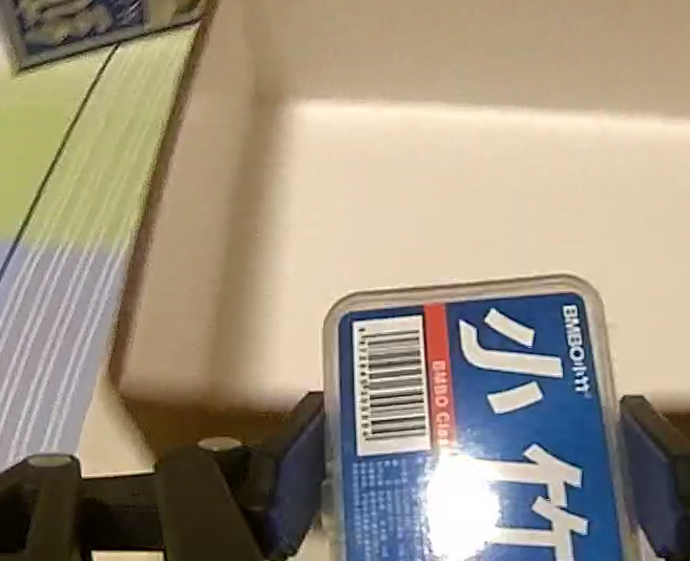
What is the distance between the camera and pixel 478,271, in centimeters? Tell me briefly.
Close to 37.0cm.

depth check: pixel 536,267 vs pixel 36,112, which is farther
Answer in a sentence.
That would be pixel 36,112.

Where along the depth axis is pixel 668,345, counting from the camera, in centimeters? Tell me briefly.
34.2cm or so.

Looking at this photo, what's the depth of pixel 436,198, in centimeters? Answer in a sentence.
It's roughly 39.6cm from the lens.

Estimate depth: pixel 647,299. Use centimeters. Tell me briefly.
Depth: 35.8cm.

